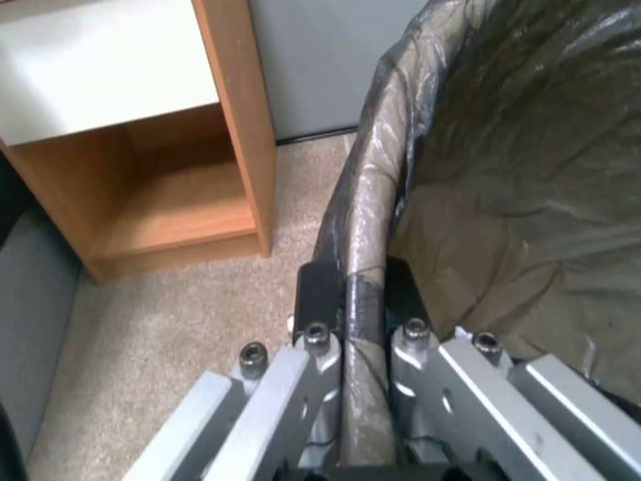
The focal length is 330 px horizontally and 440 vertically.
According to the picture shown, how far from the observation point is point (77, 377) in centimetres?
63.8

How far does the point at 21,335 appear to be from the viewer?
58.9cm

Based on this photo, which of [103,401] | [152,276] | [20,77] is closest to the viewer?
[20,77]

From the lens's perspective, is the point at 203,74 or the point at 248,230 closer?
the point at 203,74

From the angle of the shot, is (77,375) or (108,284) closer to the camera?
(77,375)

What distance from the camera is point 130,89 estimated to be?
0.49 meters

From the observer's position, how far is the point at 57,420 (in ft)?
1.94

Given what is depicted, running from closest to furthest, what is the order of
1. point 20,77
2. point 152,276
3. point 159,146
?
1. point 20,77
2. point 152,276
3. point 159,146

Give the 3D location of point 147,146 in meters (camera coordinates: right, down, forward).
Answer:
(-0.484, -0.206, 0.923)

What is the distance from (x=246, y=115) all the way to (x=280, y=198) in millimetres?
223

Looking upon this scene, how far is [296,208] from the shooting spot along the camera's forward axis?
31.90 inches

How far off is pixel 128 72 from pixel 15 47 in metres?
0.14

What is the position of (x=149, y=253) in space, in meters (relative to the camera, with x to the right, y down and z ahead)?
(-0.377, 0.017, 0.730)

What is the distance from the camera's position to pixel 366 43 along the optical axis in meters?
0.80

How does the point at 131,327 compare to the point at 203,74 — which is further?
the point at 131,327

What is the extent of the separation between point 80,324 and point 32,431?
17.7cm

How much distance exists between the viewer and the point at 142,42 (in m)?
0.46

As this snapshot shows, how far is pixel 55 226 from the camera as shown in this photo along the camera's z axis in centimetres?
72.6

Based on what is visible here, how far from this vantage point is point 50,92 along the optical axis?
1.592 feet

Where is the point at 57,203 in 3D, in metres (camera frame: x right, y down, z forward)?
(-0.526, -0.060, 0.654)

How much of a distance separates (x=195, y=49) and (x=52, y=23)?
18.0 cm

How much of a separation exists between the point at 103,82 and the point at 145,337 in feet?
1.24

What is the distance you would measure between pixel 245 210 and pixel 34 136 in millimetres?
372
